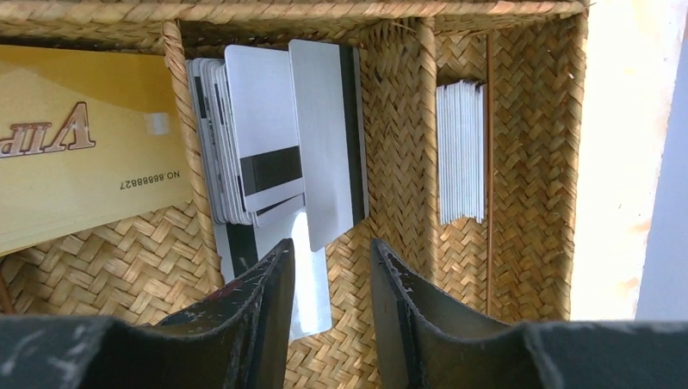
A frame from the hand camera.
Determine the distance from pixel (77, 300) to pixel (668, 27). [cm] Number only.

41.0

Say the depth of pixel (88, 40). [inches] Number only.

4.8

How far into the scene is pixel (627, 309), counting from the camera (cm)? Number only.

33.0

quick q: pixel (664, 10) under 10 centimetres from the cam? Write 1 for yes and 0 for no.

0

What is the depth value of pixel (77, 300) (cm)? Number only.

16.2

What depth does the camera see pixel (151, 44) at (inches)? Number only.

5.3

